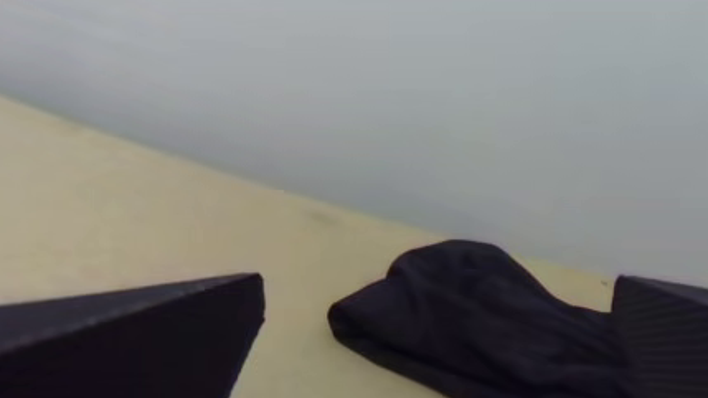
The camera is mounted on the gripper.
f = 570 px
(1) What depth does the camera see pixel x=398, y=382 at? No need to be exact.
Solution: approx. 33 centimeters
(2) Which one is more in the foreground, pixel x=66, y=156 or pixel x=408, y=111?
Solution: pixel x=66, y=156
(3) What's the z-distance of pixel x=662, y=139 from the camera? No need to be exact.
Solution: approx. 58 centimeters
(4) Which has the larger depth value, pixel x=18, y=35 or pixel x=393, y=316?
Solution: pixel x=18, y=35
